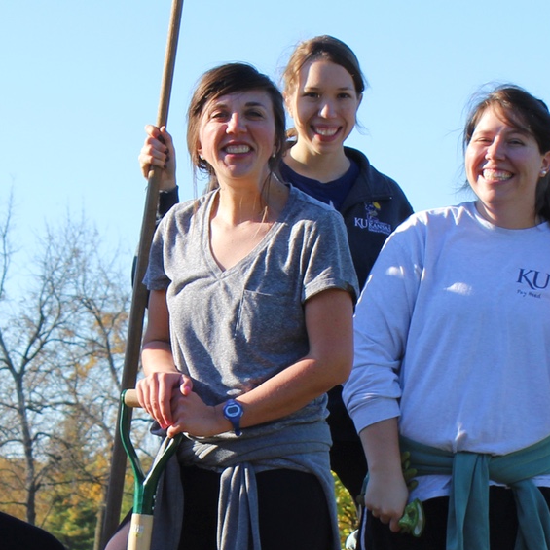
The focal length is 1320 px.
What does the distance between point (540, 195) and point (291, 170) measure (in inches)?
34.7

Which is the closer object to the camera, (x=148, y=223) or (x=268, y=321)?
(x=268, y=321)

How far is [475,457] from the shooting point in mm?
3638

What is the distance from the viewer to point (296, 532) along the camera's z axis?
120 inches

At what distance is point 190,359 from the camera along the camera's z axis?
130 inches

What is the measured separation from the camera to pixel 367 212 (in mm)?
4434

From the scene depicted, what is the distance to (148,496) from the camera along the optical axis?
303 centimetres

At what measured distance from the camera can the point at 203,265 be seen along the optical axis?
334cm

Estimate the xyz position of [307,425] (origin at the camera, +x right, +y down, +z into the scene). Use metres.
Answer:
(0.08, 0.36, 3.20)

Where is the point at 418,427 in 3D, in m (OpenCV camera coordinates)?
(0.40, 0.43, 3.73)

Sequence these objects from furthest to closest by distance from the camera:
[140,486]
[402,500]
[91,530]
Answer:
[91,530], [402,500], [140,486]

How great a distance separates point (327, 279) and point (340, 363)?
0.20 meters

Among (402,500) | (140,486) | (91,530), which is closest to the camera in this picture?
(140,486)

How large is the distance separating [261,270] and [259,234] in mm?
130

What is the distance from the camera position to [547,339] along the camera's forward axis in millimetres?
3762

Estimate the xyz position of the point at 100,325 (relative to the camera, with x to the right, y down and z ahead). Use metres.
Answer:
(-4.63, 1.33, 35.10)

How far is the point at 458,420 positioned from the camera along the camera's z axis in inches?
145

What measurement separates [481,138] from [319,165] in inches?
27.6

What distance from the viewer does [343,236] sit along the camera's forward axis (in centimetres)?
326

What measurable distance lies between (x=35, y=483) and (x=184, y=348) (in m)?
33.7

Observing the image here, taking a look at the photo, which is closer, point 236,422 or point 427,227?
point 236,422

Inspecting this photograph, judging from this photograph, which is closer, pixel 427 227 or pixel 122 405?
pixel 122 405

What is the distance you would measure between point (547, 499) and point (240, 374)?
104cm
